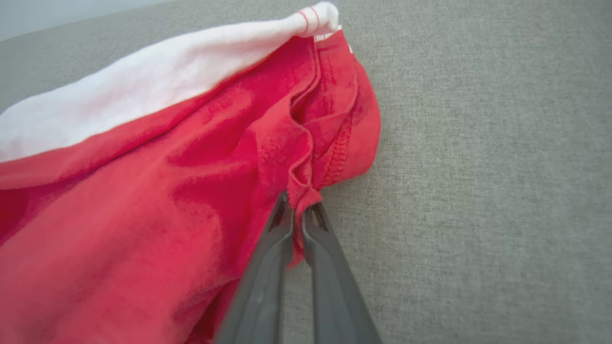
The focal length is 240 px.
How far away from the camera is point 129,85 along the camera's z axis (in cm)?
10.4

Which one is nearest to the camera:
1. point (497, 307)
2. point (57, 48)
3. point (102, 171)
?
point (497, 307)

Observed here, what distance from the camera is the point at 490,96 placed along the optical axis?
0.111 meters

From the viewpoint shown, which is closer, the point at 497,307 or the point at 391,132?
the point at 497,307

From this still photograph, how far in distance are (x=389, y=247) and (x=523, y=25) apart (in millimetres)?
150

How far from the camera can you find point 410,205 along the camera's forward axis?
100 millimetres

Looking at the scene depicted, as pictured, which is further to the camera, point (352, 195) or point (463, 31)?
point (463, 31)

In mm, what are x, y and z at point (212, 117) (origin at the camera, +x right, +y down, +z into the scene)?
(-44, -26, 112)

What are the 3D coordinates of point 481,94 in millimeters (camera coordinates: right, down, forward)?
(87, -38, 113)

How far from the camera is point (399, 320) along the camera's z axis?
3.40 inches

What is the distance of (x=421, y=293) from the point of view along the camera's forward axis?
0.289ft

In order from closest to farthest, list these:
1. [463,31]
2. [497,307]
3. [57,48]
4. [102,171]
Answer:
1. [497,307]
2. [102,171]
3. [463,31]
4. [57,48]

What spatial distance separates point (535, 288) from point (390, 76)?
0.112 meters

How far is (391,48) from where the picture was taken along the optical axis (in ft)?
0.437

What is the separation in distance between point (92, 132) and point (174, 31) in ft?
0.386

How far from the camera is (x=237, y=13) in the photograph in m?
0.178

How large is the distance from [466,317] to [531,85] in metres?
0.113

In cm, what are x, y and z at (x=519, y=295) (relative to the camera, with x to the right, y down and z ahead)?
(8.0, 4.6, 8.2)

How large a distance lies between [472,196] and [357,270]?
0.057m

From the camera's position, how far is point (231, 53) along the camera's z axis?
4.09 inches

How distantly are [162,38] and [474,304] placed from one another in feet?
0.829

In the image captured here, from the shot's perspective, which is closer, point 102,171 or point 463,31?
point 102,171

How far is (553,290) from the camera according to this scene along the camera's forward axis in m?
0.081
